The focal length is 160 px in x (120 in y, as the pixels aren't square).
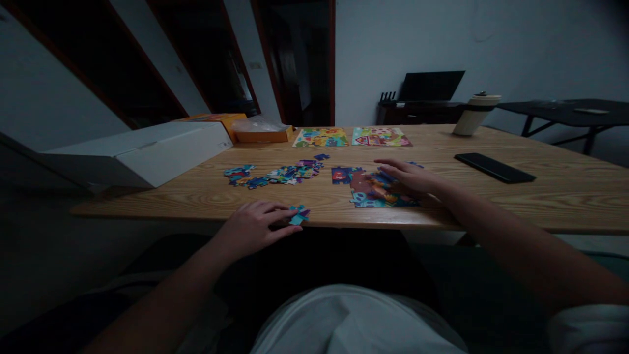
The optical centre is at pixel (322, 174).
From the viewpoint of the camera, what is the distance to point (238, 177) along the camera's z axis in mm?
437

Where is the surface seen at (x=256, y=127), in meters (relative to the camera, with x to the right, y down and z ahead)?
(-0.252, -0.237, 0.594)

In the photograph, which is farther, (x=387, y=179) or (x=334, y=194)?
(x=387, y=179)

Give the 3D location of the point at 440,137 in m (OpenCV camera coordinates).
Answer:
(0.512, -0.214, 0.677)

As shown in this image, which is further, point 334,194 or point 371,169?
point 371,169

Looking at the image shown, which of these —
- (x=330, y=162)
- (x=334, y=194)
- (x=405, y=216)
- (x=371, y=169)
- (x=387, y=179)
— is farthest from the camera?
(x=330, y=162)

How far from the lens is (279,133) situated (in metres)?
0.662

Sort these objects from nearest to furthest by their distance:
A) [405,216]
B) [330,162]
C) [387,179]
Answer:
[405,216], [387,179], [330,162]

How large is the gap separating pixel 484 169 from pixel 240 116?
92.8cm

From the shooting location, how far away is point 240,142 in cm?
71.5

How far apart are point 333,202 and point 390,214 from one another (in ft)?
0.381

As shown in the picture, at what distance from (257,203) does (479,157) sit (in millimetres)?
656

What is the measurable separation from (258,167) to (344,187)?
281 millimetres

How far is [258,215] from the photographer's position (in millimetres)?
255

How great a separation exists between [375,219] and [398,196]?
0.332ft

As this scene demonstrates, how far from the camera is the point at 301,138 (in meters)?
0.718

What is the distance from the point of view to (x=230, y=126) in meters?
0.653

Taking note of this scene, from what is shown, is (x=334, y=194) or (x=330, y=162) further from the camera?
(x=330, y=162)

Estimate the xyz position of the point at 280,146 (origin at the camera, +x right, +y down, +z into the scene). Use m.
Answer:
(-0.174, -0.154, 0.643)

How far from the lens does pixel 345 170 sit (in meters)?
0.453

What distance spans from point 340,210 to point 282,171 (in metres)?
0.231

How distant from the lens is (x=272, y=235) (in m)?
0.253

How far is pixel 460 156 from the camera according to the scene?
492 millimetres
